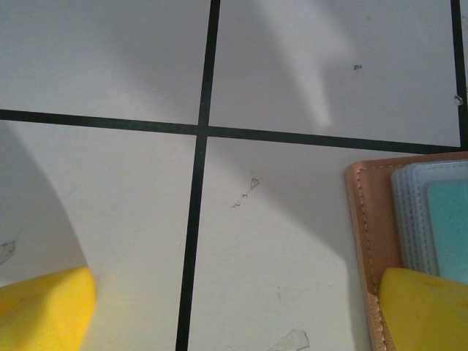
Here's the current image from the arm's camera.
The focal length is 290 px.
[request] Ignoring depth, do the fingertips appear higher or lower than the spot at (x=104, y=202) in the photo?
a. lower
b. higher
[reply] a
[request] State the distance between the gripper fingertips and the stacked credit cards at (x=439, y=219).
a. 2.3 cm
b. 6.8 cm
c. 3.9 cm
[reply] b
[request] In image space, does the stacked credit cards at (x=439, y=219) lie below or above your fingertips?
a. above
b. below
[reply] a
